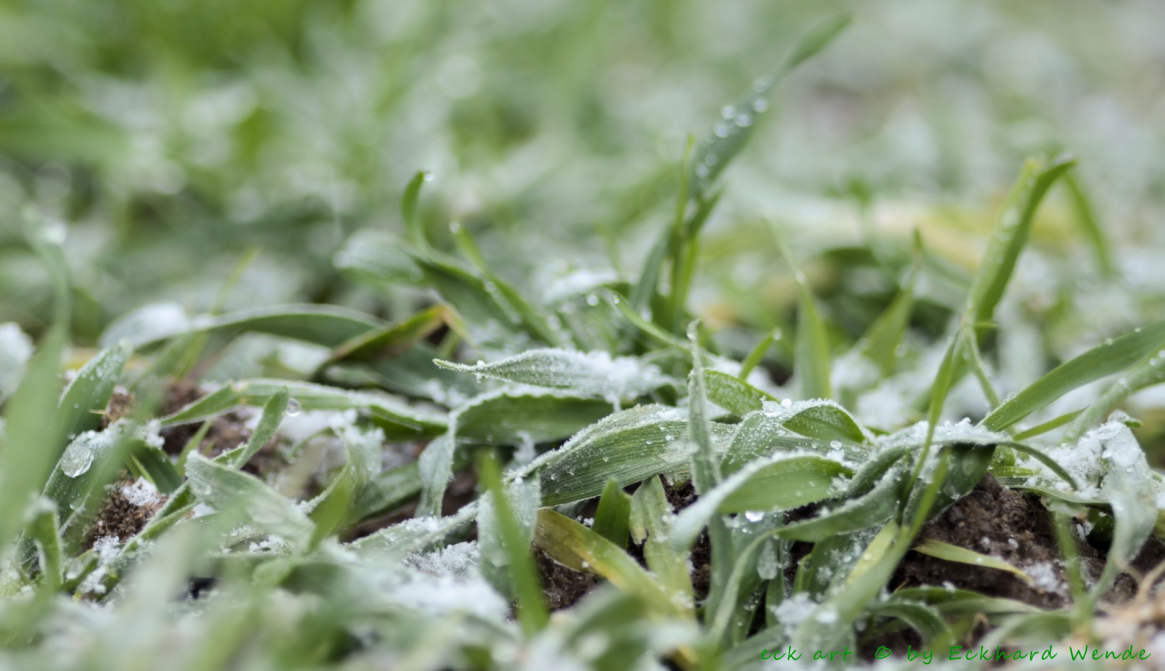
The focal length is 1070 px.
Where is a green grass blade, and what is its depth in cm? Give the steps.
Pixel: (318, 401)
Endpoints: (164, 417), (447, 419)
Size in the image = √((447 − 164)² + (419 − 417)²) = 283 px
True size ≈ 6.5 cm
Depth = focal length × true size ÷ size in the image = 1070 × 6.5 ÷ 283 = 24.6 cm
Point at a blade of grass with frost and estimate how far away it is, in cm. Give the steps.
Pixel: (706, 470)
Endpoints: (689, 325), (716, 609)
Size in the image = √((716 − 689)² + (609 − 325)²) = 285 px
True size ≈ 5.4 cm
Depth = focal length × true size ÷ size in the image = 1070 × 5.4 ÷ 285 = 20.3 cm
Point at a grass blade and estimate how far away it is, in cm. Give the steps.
Pixel: (515, 552)
Endpoints: (487, 456), (539, 629)
Size in the image = √((539 − 487)² + (629 − 456)²) = 181 px
True size ≈ 3.0 cm
Depth = focal length × true size ÷ size in the image = 1070 × 3.0 ÷ 181 = 17.7 cm
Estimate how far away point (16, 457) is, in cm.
18.9
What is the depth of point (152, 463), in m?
0.233
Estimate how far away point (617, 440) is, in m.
0.224
